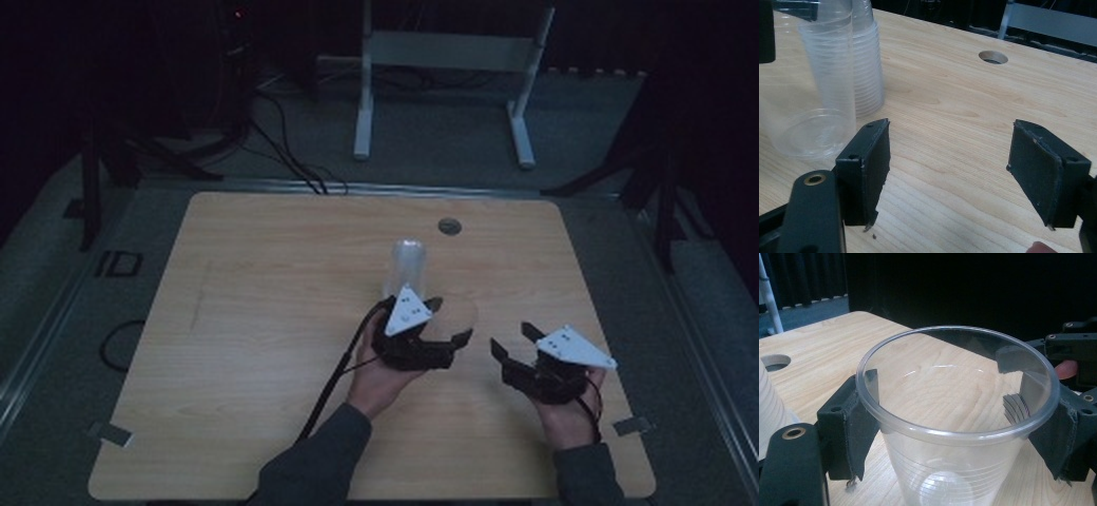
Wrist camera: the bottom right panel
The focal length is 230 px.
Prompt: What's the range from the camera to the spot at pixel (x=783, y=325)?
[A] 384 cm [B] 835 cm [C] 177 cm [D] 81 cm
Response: [C]

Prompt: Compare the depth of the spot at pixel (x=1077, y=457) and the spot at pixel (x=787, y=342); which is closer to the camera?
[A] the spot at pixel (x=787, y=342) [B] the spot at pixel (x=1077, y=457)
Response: [B]

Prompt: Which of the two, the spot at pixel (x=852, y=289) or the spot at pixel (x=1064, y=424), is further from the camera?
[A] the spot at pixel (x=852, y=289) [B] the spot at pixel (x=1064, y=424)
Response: [A]

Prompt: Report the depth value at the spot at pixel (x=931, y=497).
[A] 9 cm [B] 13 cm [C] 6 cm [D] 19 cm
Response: [A]

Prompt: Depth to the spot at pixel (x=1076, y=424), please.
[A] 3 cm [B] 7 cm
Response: [B]

